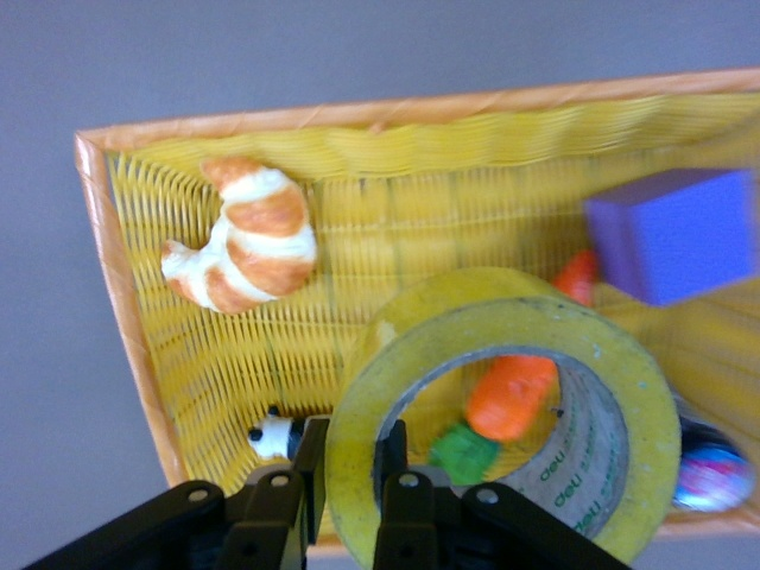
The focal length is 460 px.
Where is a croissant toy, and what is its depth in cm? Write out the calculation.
Location: (242, 246)
Edge pixels: (215, 311), (279, 169)
Apparent size = √((279 - 215)² + (311 - 169)²) = 156 px
True size ≈ 9.6 cm
Distance = focal length × true size / apparent size = 460 × 9.6 / 156 = 28.3 cm
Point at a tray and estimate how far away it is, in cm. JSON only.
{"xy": [119, 273], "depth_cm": 26.3}
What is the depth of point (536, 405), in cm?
30.9
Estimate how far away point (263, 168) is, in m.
0.268
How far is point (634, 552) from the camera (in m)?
0.147
